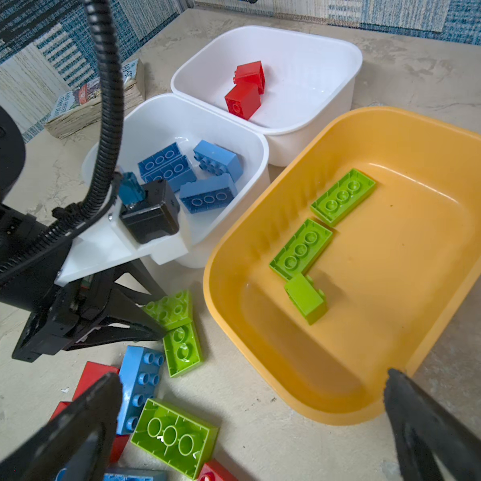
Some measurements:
Which side of the green brick at (173, 435) is its far side from the gripper, right or left, as the camera sees it?
A: left
B: right
A: left
A tool is carried from the green lego at (352, 189) straight over to the blue brick at (207, 194). Does it head right or left in the picture?
A: right
B: left
B: left
To separate the green lego at (352, 189) from the gripper, is it good advice to move the green lego at (352, 189) toward the camera image's left?
A: yes
B: no
B: no
Once the picture is rotated 180 degrees, which would have the larger top-origin y pixel value, the green brick at (173, 435) or the blue brick at (207, 194)?
A: the green brick
B: the blue brick
B: the blue brick
